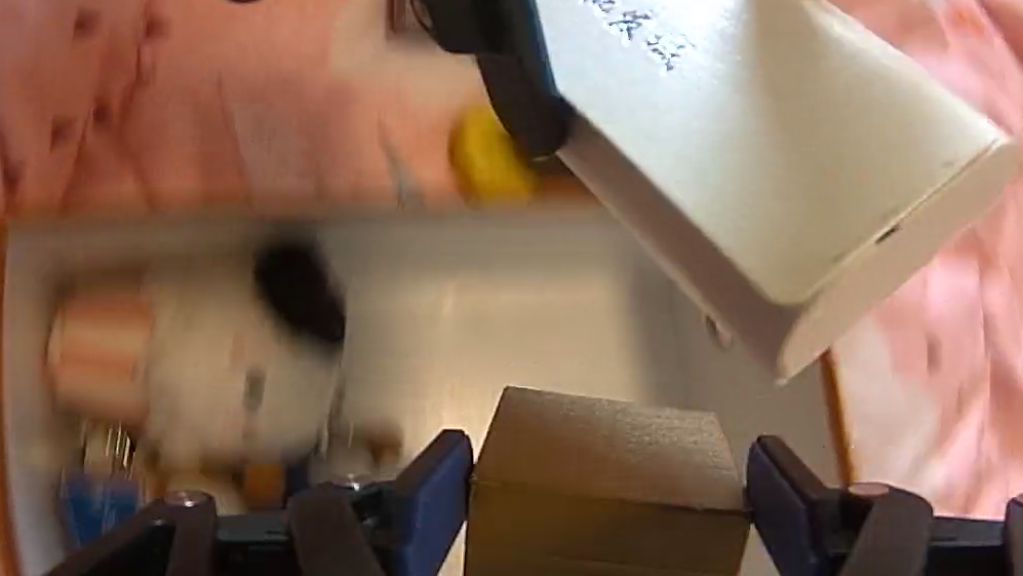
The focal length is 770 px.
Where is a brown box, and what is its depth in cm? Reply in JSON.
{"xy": [605, 525], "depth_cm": 12.2}
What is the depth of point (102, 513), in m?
0.226
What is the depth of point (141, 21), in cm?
29.2
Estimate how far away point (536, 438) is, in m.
0.133
